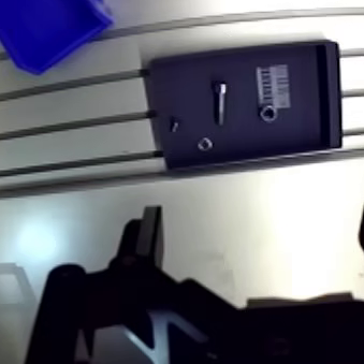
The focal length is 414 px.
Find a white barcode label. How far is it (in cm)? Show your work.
Pixel: (274, 82)
Endpoints: (272, 67), (274, 107)
Size in the image = sqrt((274 - 272)^2 + (107 - 67)^2) = 40 px
True size: about 4.6 cm
Depth = focal length * true size / size in the image = 414 * 4.6 / 40 = 47.6 cm
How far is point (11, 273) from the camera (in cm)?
55.4
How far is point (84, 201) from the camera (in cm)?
50.7
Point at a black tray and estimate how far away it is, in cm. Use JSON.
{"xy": [331, 89], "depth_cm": 43.9}
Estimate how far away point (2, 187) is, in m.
0.51
